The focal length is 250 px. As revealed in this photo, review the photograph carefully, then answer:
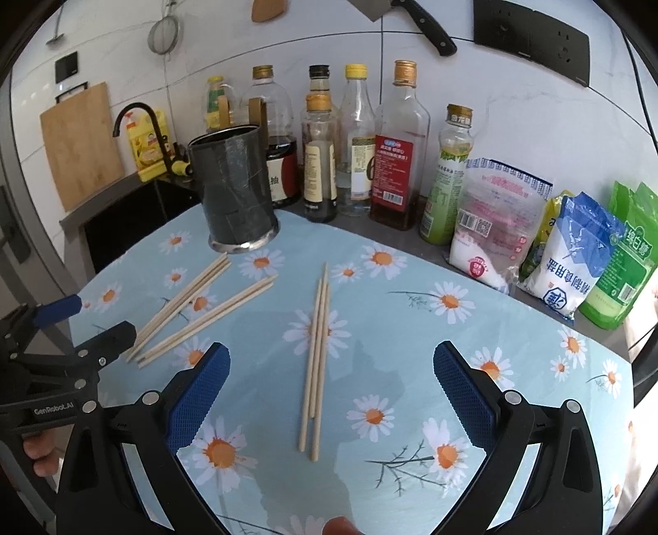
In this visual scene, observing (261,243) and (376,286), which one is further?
(261,243)

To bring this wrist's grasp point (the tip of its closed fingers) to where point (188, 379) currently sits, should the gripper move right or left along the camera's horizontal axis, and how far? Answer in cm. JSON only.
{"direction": "left", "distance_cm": 5.2}

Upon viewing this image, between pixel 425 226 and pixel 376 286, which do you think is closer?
pixel 376 286

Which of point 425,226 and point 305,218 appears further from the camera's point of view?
point 305,218

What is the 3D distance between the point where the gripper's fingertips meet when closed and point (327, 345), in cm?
11.4

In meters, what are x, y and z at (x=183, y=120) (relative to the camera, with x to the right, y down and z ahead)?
(-0.483, -0.511, 0.631)

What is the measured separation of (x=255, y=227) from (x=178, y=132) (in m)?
0.710

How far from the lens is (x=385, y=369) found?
0.219 metres

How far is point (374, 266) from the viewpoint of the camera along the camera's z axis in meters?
0.320

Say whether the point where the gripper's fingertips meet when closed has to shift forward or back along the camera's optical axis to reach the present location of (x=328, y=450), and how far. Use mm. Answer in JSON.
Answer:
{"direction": "forward", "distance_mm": 36}

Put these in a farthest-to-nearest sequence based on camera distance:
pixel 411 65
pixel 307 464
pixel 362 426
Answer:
pixel 411 65, pixel 362 426, pixel 307 464

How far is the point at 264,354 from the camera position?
231 mm

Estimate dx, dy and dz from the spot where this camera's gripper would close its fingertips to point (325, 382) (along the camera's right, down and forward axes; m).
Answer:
(-0.004, 0.060, 0.082)

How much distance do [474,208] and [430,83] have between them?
19.1 cm

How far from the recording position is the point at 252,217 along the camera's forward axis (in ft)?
1.078

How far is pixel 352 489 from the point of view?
0.459ft

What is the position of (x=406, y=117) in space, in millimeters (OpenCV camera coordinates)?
(101, -204, 274)

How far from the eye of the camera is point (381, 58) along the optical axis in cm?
27.2

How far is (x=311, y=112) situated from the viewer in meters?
0.290

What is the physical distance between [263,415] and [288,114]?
1.360 ft

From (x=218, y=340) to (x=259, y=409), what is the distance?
8.9 centimetres

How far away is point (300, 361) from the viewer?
0.744ft

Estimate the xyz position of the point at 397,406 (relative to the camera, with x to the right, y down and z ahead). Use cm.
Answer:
(5.9, 11.4, 19.1)

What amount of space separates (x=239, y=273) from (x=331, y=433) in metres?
0.225

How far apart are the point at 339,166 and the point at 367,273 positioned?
0.554 ft

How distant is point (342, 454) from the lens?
0.162m

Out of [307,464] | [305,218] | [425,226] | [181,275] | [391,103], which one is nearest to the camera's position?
[307,464]
